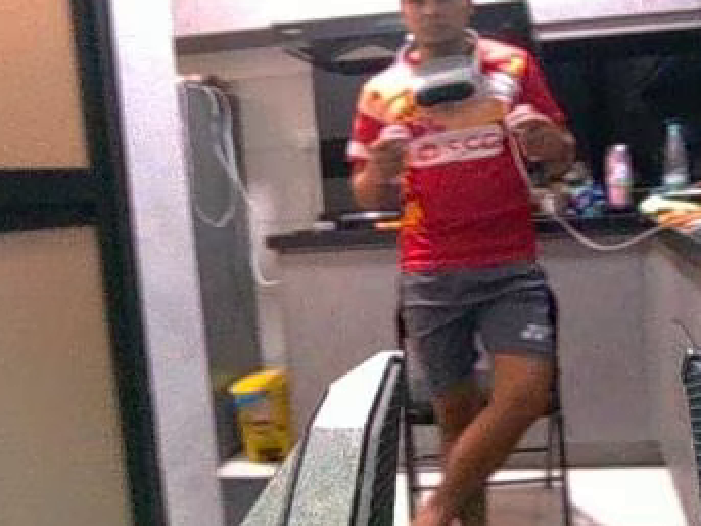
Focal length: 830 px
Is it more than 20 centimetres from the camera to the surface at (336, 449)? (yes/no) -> No
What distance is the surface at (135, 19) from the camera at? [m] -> 1.439 metres
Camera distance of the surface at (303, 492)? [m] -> 0.083 metres
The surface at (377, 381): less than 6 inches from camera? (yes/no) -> Yes
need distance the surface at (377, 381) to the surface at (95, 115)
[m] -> 1.258 metres
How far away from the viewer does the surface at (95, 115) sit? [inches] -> 50.2 inches
